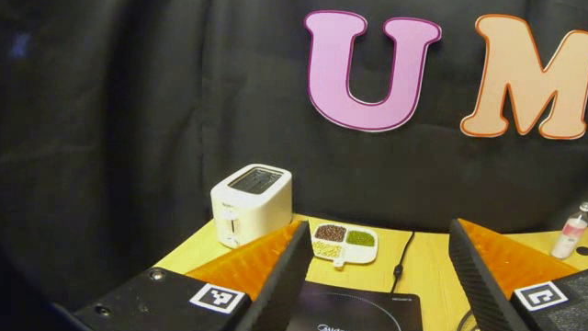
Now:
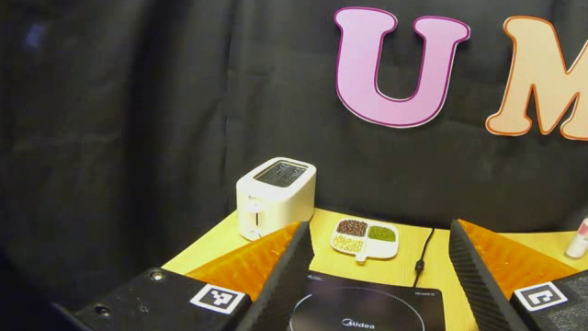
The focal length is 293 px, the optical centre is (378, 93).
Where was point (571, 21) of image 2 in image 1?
[546, 18]
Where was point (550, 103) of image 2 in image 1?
[527, 102]
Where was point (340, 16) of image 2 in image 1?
[310, 20]
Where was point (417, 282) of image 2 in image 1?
[395, 288]
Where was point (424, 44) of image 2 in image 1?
[394, 46]
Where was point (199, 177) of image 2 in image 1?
[177, 186]
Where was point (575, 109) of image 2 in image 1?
[554, 108]
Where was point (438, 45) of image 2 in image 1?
[409, 47]
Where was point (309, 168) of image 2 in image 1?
[284, 174]
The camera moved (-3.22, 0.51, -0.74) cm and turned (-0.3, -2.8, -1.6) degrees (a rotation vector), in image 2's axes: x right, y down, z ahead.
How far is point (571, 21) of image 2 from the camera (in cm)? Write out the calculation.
Same point in image 1: (546, 18)
Lens distortion: too large to triangulate
Depth ≈ 57.6 cm
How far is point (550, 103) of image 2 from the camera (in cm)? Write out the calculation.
Same point in image 1: (527, 102)
Lens distortion: too large to triangulate
Depth ≈ 60.4 cm
